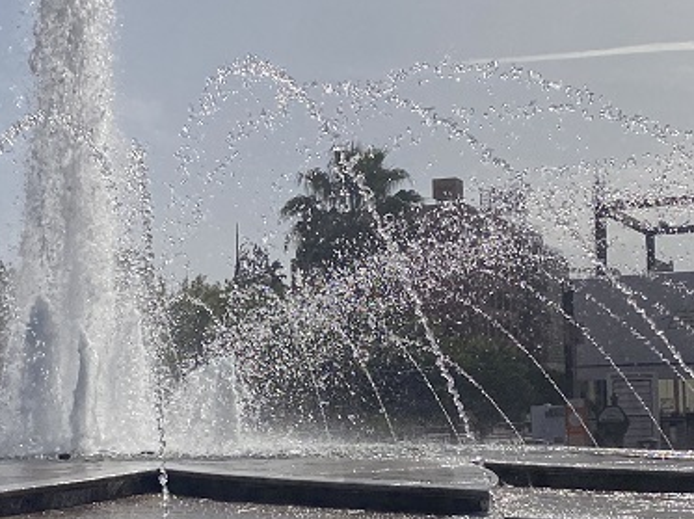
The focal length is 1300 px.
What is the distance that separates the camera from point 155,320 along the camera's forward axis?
60.1 feet

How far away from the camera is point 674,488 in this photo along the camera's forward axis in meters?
10.7

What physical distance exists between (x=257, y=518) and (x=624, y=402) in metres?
22.0

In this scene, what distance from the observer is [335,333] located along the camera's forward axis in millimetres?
32633

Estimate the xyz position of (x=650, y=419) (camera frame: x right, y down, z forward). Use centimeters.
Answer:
(603, 321, 2653)

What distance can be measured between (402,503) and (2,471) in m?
3.14

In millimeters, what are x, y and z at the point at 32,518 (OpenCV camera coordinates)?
(-2037, 1677, 8274)

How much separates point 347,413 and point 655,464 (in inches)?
740

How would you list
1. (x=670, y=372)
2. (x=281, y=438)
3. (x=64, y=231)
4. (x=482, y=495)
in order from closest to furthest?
(x=482, y=495) < (x=64, y=231) < (x=281, y=438) < (x=670, y=372)

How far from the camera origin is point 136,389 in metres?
15.8

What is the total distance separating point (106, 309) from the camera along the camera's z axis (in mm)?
15575

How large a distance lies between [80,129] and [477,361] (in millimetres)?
19058

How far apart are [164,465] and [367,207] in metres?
32.4

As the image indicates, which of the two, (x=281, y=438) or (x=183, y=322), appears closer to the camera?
(x=281, y=438)

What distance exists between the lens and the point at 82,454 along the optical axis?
468 inches

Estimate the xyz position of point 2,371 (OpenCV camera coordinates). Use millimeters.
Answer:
(-4185, 1355, 15563)

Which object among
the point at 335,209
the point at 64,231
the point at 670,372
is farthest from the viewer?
the point at 335,209

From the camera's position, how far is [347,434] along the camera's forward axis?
1044 inches

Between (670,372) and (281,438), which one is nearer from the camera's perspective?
(281,438)

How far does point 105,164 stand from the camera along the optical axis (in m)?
16.3

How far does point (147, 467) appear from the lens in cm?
965

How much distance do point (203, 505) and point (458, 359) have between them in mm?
24177

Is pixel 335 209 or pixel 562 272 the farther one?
pixel 335 209
